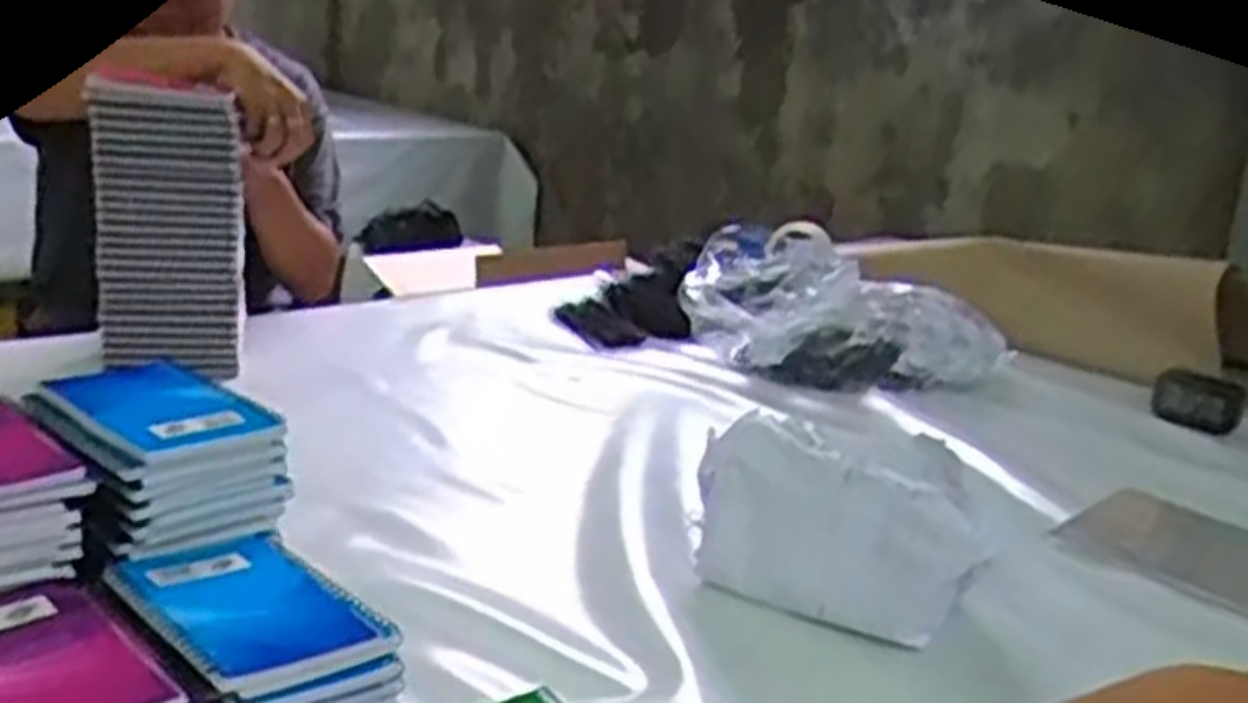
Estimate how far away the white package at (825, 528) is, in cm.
83.9
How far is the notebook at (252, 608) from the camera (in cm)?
59.6
